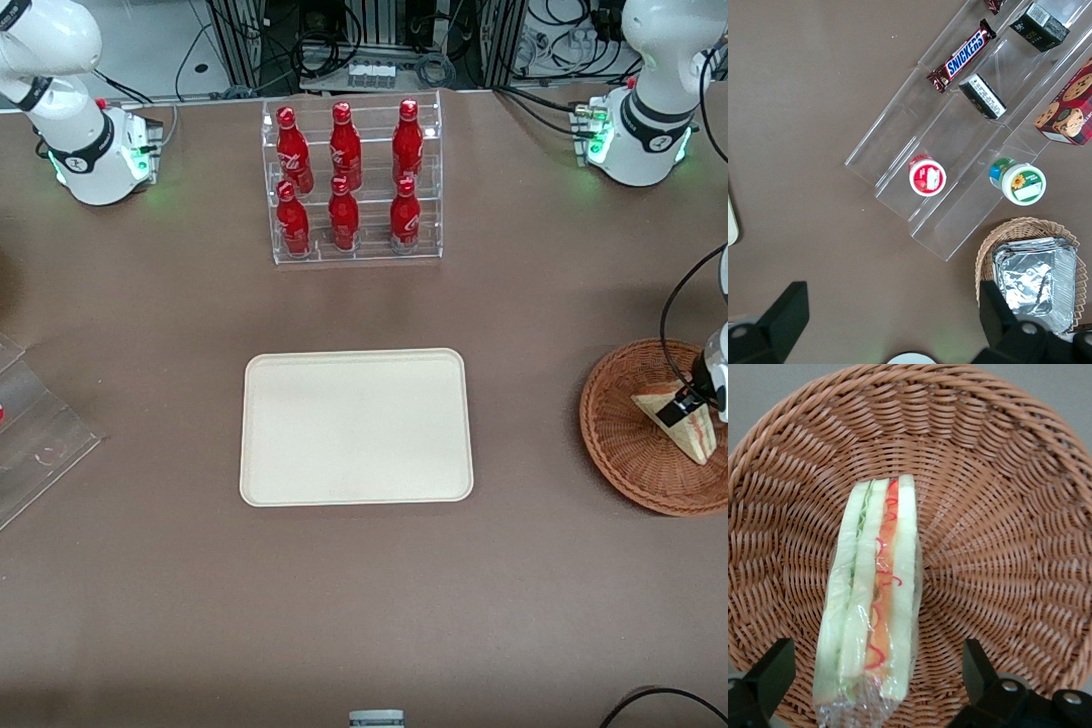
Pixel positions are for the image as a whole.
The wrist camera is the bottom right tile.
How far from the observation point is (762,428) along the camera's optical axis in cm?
19.1

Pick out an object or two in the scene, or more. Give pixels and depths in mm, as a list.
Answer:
- basket [1015,516]: 233 mm
- sandwich [871,606]: 153 mm

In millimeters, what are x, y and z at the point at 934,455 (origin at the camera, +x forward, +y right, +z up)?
(229, 18, 70)

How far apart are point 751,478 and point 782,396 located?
0.083 metres

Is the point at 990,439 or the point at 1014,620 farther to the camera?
the point at 1014,620

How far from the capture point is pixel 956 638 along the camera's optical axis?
0.251 m

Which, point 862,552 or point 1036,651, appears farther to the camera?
point 1036,651

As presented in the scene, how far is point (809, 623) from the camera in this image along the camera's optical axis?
0.255 metres

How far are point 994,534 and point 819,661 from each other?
159 mm

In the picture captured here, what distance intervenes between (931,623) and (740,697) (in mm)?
173

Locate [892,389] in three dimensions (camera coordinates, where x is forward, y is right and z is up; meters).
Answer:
(0.193, -0.011, 0.103)

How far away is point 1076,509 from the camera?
20.0cm

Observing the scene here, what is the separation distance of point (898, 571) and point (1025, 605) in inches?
5.30

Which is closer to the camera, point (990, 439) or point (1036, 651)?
point (990, 439)

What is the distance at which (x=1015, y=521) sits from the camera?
0.769ft

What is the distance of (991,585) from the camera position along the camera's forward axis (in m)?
0.242

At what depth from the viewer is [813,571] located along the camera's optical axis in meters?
0.247

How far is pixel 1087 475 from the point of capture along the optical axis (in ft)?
0.629
